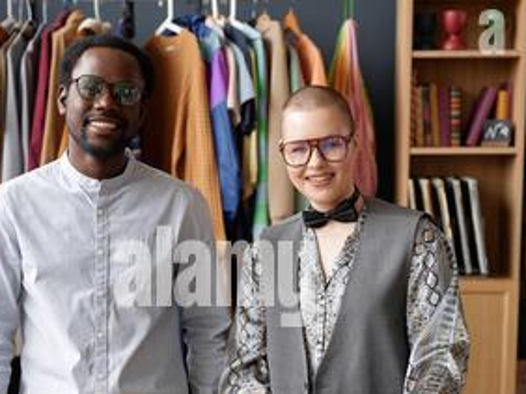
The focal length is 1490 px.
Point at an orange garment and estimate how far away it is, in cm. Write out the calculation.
Pixel: (183, 120)
Edge pixels: (166, 38), (215, 238)
Size in the image = √((215 - 166)² + (238 - 38)²) = 206 px
Physical size ≈ 66.2 cm
Depth = focal length × physical size / size in the image = 1490 × 66.2 / 206 = 478.8 cm
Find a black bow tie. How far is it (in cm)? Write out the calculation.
Pixel: (332, 215)
Edge pixels: (303, 221), (357, 208)
Size in the image = √((357 - 303)² + (221 - 208)²) = 56 px
Physical size ≈ 11.2 cm
Depth = focal length × physical size / size in the image = 1490 × 11.2 / 56 = 298.0 cm
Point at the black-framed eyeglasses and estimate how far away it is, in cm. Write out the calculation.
Pixel: (321, 144)
Edge pixels: (282, 154), (349, 144)
Size in the image = √((349 - 282)² + (154 - 144)²) = 68 px
Physical size ≈ 13.4 cm
Depth = focal length × physical size / size in the image = 1490 × 13.4 / 68 = 293.6 cm
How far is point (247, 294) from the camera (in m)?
3.031
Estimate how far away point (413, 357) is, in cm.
290.3
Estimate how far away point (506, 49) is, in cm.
496.3
